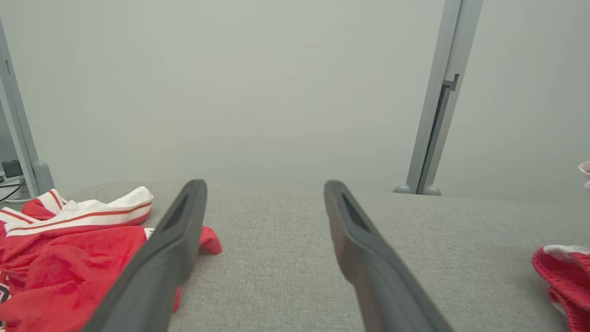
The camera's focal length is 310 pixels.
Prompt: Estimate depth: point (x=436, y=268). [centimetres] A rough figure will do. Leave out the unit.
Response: 30

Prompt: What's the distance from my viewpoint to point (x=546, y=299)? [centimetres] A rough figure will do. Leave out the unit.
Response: 27

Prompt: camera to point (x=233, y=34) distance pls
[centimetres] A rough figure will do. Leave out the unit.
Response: 65

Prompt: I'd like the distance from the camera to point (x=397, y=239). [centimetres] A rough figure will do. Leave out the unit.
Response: 35

